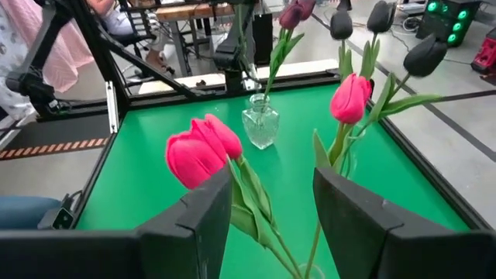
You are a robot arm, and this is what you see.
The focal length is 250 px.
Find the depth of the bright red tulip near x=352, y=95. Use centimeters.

22.7 cm

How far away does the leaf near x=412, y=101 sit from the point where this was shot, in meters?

0.325 m

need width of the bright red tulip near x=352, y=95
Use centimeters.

2.8 cm

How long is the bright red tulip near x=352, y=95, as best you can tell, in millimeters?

43 mm

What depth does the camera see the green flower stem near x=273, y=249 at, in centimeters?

24.8 cm

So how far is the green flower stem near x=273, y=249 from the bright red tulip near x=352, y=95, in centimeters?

16.5 cm

